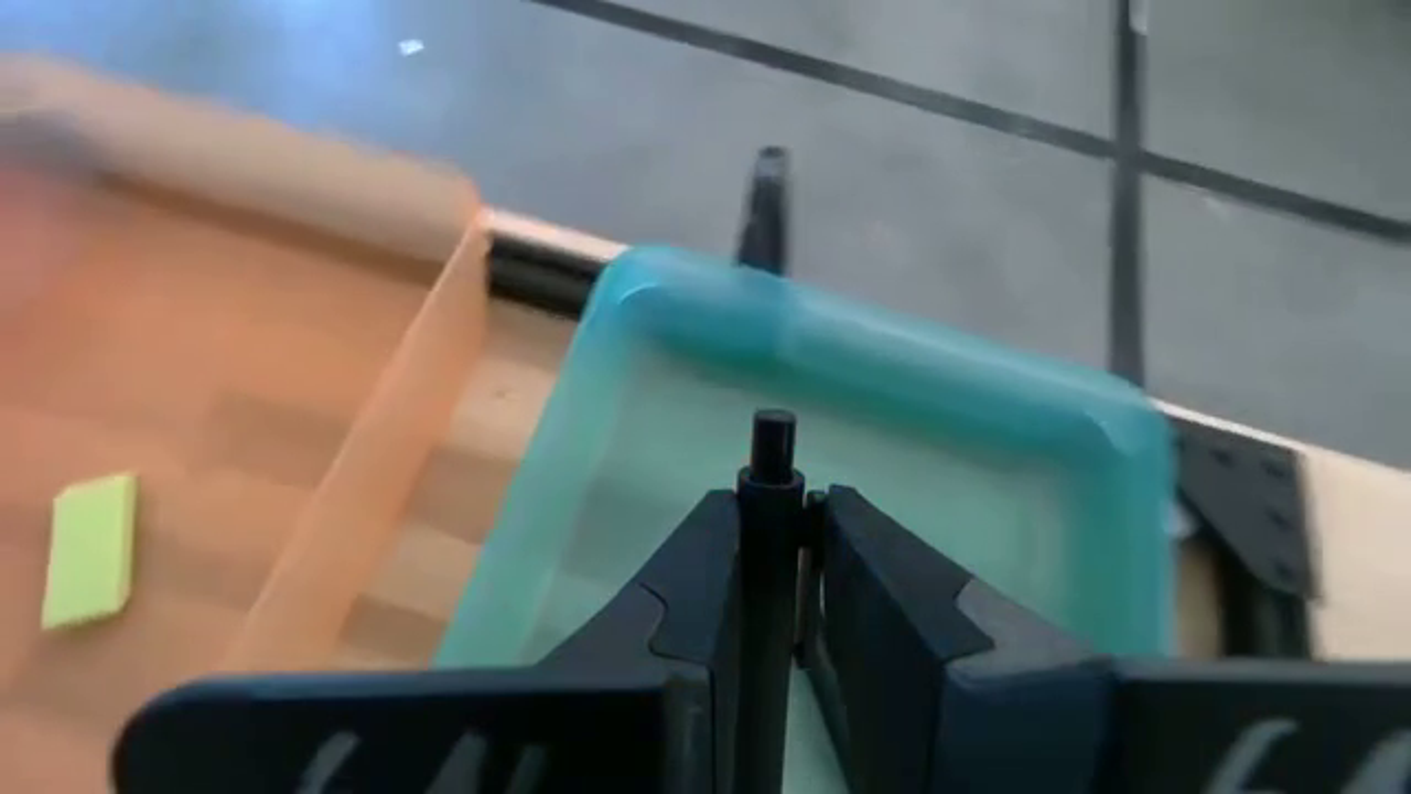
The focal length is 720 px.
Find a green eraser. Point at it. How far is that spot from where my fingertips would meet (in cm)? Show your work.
Where the fingertips would meet: pixel (789, 521), depth: about 10.9 cm
Green eraser: pixel (95, 506), depth: about 23.5 cm
Ahead = object depth - fingertip depth = 23.5 - 10.9 = 12.6 cm
Right of the fingertips: about -21.8 cm
Down from the fingertips: about 1.7 cm
Total distance = sqrt(ahead^2 + right^2 + down^2) = sqrt(12.6^2 + (-21.8)^2 + 1.7^2) = 25.2 cm
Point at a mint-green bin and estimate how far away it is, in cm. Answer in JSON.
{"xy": [997, 442], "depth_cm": 28.1}
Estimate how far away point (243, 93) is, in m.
1.466
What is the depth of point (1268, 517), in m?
0.274
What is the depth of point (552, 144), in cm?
149.2
